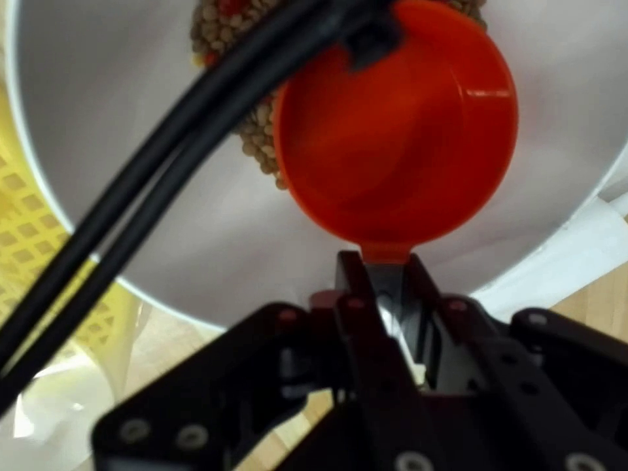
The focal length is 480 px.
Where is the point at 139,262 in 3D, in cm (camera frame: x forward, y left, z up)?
(14.9, 5.5, -0.9)

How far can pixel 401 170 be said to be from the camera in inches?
7.46

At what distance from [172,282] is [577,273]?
0.239 metres

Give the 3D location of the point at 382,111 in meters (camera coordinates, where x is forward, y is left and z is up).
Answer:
(0.182, -0.026, 0.047)

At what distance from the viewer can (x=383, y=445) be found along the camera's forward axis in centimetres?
7.2

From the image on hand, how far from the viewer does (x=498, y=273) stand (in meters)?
0.181

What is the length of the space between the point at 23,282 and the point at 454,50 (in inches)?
8.11

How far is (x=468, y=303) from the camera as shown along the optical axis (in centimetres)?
13.1

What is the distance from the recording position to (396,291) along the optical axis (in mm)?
161

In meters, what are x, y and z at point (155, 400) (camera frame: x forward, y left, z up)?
(0.089, 0.030, -0.031)

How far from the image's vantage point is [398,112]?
182 mm

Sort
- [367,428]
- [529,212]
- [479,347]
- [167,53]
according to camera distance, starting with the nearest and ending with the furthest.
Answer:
1. [367,428]
2. [479,347]
3. [167,53]
4. [529,212]

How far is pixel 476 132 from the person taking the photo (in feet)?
0.574

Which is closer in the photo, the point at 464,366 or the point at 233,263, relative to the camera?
the point at 464,366

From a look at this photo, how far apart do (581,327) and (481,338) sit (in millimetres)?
33

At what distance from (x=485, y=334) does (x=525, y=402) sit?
0.028m

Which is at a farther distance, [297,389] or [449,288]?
[449,288]

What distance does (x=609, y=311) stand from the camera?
13.56 inches

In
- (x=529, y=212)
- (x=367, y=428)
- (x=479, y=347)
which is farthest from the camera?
(x=529, y=212)

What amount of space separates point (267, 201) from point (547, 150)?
106mm

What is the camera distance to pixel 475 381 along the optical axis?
0.099 m

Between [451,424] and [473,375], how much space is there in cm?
1.4

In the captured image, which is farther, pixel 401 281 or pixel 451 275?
pixel 451 275
